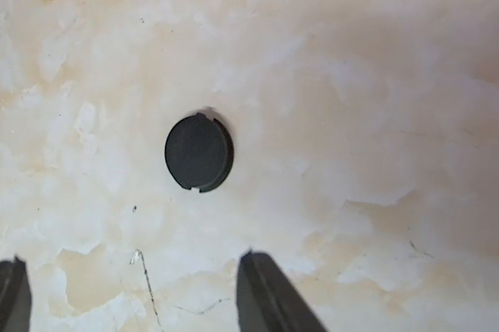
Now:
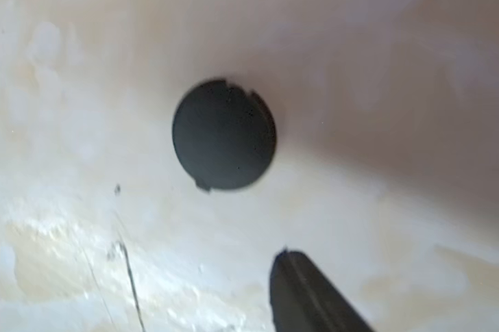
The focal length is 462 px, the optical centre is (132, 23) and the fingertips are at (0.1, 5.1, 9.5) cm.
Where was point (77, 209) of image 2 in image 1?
[108, 230]
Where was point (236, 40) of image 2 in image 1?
[201, 88]
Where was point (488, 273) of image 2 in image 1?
[384, 213]
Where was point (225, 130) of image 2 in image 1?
[199, 145]
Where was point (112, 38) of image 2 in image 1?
[127, 104]
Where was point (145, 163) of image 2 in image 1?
[151, 184]
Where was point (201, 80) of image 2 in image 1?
[181, 118]
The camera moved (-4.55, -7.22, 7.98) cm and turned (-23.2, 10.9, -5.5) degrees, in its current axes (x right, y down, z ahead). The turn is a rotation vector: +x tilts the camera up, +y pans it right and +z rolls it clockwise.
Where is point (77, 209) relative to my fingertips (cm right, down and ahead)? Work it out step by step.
Match in image 1: (108, 230)
Lens distortion: small
Corrected for the turn = (108, 230) rotated by (23.2, -10.9, 5.5) degrees = (13, 26)
Shift in y = 26 - 209 = -183 px
Pixels from centre = 26 - 23 = 3 px
Depth = (focal length * move down - pixels from centre * move ahead) / shift = (462 * (-7.22) - 3 * 7.98) / (-183) = (-3335.64 - 23.94) / (-183) = -3359.58 / (-183) = 18.4 cm
Right of the camera ~ -2.2 cm
Down from the camera ~ 6.9 cm
From the fingertips = (right, down, depth) - fingertips = (-2.2, 6.9, 18.4) - (0.1, 5.1, 9.5) = (-2.3, 1.8, 8.9) cm
Between the fingers? no
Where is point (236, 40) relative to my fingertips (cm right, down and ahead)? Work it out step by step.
Match in image 1: (201, 88)
Lens distortion: small
Corrected for the turn = (201, 88) rotated by (23.2, -10.9, 5.5) degrees = (115, -100)
Shift in y = -100 - 40 = -140 px
Pixels from centre = -100 - 23 = -123 px
Depth = (focal length * move down - pixels from centre * move ahead) / shift = (462 * (-7.22) - (-123) * 7.98) / (-140) = (-3335.64 - (-981.54)) / (-140) = -2354.1 / (-140) = 16.8 cm
Right of the camera = (x - centre x) * depth / focal length = (236 - 132) * 16.8 / 462 = 3.8 cm
Down from the camera = (y - centre y) * depth / focal length = (40 - 23) * 16.8 / 462 = 0.6 cm
From the fingertips = (right, down, depth) - fingertips = (3.8, 0.6, 16.8) - (0.1, 5.1, 9.5) = (3.7, -4.5, 7.3) cm
Between the fingers? no
